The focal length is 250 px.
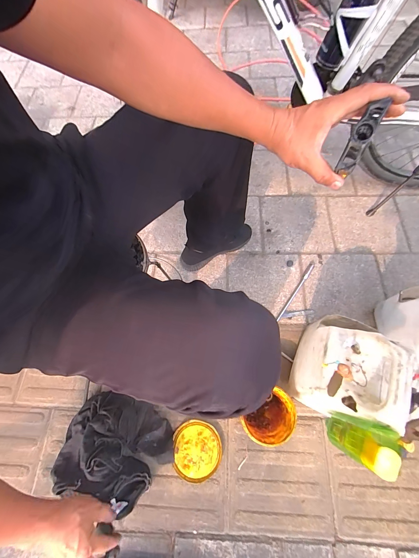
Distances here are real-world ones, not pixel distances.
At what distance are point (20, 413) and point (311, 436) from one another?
2.667ft

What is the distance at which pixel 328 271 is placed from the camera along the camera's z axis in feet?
2.704

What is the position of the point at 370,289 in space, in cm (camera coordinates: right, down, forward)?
(51.5, 3.3, 78.9)

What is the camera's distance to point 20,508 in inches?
14.83

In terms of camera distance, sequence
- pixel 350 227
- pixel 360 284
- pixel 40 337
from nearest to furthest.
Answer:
pixel 40 337, pixel 360 284, pixel 350 227

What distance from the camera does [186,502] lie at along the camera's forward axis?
60.9 centimetres

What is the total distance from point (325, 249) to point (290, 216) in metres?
0.173

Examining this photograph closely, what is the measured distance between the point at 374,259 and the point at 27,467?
119.3cm

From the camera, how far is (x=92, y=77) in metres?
0.284

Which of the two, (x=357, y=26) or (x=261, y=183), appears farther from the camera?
(x=261, y=183)

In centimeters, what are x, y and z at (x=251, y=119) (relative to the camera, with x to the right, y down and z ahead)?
(5.9, -22.4, 34.8)

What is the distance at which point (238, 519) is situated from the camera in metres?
0.590

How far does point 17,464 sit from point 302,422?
0.769 m

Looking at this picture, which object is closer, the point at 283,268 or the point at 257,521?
the point at 257,521

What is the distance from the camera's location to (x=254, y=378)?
9.22 inches

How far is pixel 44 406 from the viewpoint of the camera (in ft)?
2.337

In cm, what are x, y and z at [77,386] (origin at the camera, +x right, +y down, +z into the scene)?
(-38.7, 31.7, 72.9)

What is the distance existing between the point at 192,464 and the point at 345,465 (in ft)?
1.255

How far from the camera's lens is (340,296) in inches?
31.06

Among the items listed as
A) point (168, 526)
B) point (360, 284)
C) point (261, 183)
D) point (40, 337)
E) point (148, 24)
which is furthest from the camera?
point (261, 183)

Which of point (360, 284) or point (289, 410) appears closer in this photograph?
point (289, 410)

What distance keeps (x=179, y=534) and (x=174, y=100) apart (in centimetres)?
88.4

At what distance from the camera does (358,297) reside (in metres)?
0.783
